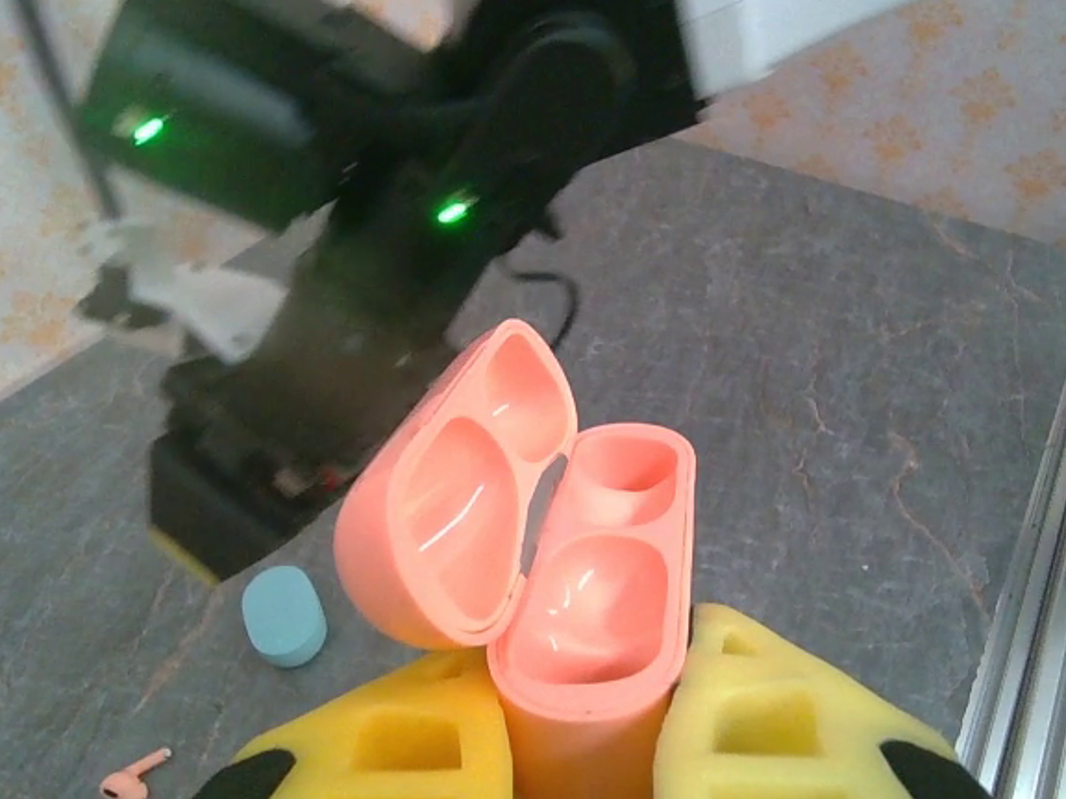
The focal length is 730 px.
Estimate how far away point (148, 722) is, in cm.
40.1
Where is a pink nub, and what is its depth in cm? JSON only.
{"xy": [132, 781], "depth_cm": 37.1}
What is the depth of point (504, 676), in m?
0.073
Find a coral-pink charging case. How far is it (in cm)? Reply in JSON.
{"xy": [550, 574], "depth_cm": 8.7}
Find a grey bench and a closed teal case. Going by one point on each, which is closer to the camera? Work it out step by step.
Grey bench: at (865, 407), depth: about 54.6 cm
Closed teal case: at (287, 614), depth: about 41.8 cm
Depths: 41.8 < 54.6
Answer: closed teal case
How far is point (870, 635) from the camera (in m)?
0.425
